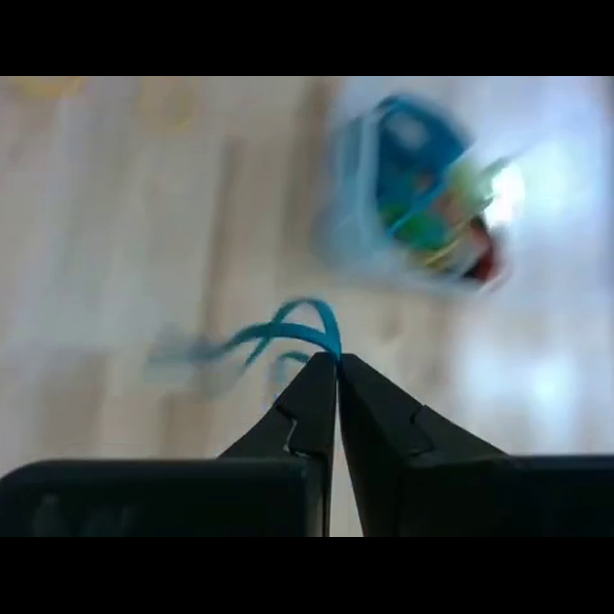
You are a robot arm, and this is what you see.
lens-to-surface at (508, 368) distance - 319 millimeters
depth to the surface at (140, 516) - 34 millimeters
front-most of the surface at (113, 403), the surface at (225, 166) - the surface at (113, 403)
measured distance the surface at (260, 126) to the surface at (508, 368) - 251 millimeters
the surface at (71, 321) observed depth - 206 millimeters
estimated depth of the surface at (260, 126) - 260 millimeters
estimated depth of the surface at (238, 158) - 252 millimeters
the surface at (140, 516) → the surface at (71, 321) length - 201 millimeters
